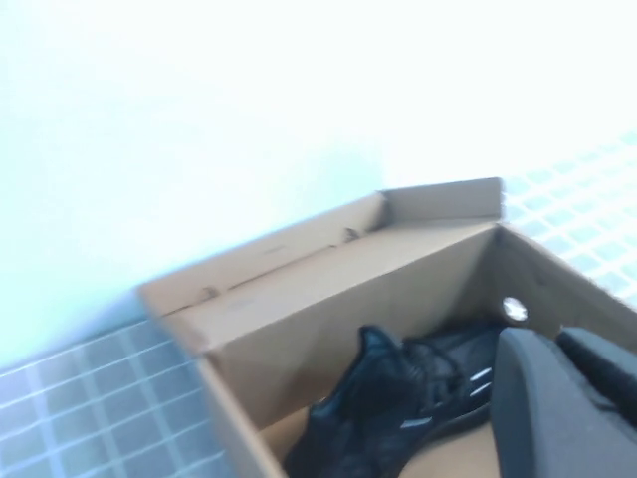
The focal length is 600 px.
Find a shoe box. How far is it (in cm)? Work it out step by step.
Location: (269, 313)
Endpoints: (203, 380), (551, 254)
Span in pixels = √((551 - 203)² + (380 - 254)²) = 370 px
Actual span ≈ 31.6 cm
Depth = focal length × actual span / span in pixels = 600 × 31.6 / 370 = 51.2 cm
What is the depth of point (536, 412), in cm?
8.3
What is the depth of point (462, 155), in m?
0.782
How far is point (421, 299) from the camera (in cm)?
56.3
